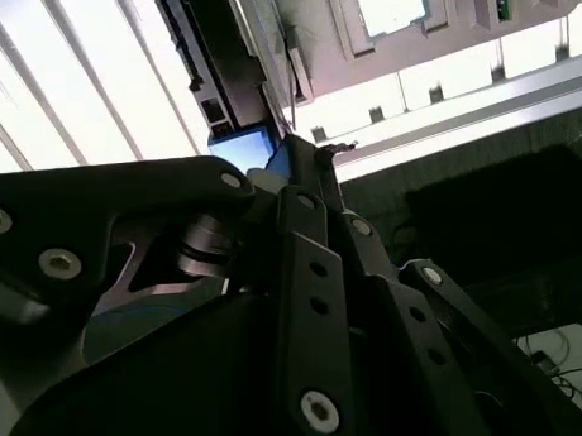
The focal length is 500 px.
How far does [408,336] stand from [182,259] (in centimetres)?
5.0

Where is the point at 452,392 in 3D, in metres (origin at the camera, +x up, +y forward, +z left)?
(-0.027, 0.078, -0.025)

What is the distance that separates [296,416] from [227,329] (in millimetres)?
21

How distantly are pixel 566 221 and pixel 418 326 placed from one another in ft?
3.700

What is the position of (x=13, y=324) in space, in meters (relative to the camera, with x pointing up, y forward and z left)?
(-0.015, 0.070, 0.040)

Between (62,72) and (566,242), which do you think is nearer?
(62,72)

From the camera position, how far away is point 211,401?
68 millimetres

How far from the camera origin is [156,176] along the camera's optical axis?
0.099 metres

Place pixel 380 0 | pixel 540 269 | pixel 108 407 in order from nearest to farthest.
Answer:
pixel 108 407, pixel 380 0, pixel 540 269

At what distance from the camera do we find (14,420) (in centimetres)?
6.4

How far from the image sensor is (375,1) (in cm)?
26.8

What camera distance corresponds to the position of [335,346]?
3.07 inches

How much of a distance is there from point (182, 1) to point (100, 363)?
4.28 inches

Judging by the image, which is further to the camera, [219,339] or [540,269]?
[540,269]

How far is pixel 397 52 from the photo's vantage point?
11.69 inches

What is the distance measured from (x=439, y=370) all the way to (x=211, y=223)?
0.053m

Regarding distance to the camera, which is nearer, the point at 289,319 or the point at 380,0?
the point at 289,319

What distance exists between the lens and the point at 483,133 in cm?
34.1

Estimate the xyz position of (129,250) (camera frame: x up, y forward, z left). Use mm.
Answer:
(-6, 96, 31)

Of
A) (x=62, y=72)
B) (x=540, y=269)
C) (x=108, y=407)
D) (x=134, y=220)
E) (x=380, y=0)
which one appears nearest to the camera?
(x=108, y=407)

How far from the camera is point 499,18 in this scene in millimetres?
271

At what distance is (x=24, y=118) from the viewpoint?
316 mm

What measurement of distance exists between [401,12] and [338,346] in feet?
0.790
